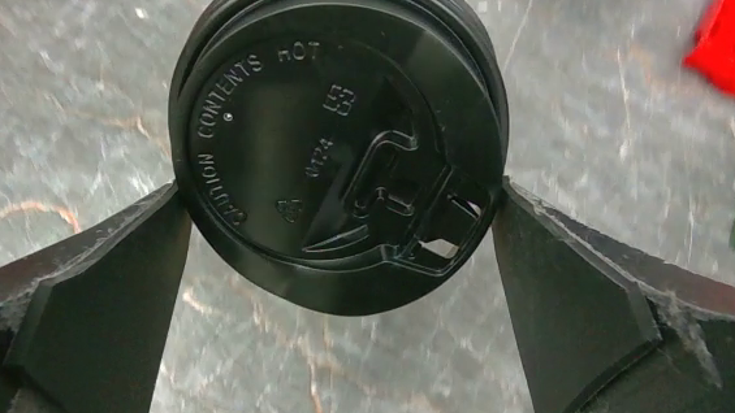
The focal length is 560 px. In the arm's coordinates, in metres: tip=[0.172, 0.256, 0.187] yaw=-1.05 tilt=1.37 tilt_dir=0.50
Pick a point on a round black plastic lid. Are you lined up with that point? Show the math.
Round black plastic lid: pixel (338, 116)
Where the gripper would land if lowered straight down: (339, 194)
Offset right in the image: about -0.003 m
Offset up in the image: about 0.007 m
Image right, in the arm's axes = (cos(yaw), sin(yaw)) = (cos(-1.05), sin(-1.05)) = (0.498, -0.867)
Image up, in the arm's axes = (-sin(yaw), cos(yaw)) = (0.867, 0.498)
Move = offset right * image right + offset up * image up = -0.003 * (0.498, -0.867) + 0.007 * (0.867, 0.498) = (0.005, 0.006) m
Target = tip + move = (0.172, 0.256) + (0.005, 0.006) = (0.177, 0.262) m
Distance to move = sqrt(0.005^2 + 0.006^2) = 0.008 m
Lined up (within 0.02 m)? 0.008 < 0.02, so yes
